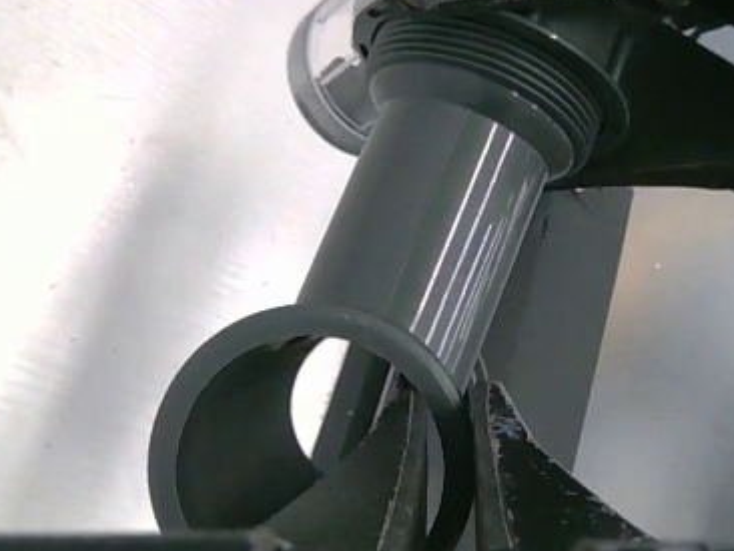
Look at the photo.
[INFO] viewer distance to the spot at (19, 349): 322 mm
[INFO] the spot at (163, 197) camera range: 364 mm
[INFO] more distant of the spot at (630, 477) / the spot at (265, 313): the spot at (630, 477)
